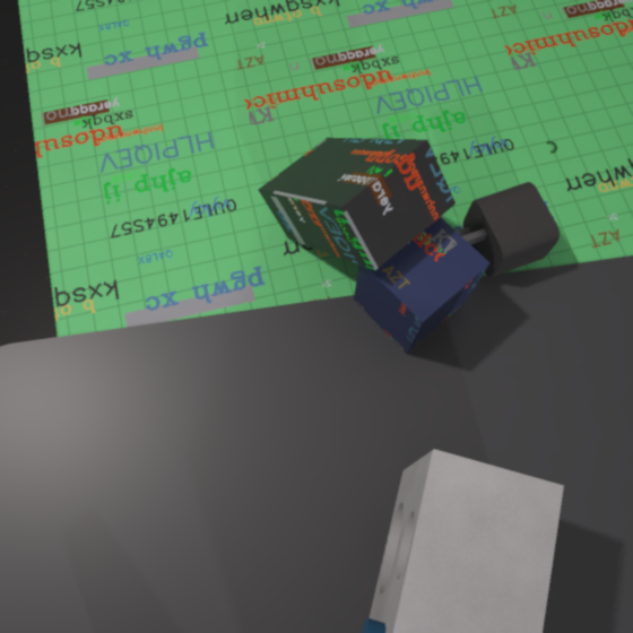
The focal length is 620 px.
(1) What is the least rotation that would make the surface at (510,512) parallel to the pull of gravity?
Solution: 90°
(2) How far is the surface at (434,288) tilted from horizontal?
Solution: 0°
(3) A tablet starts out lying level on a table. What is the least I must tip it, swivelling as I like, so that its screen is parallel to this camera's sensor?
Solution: 19°
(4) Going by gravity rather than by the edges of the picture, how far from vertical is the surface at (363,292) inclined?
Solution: 0°
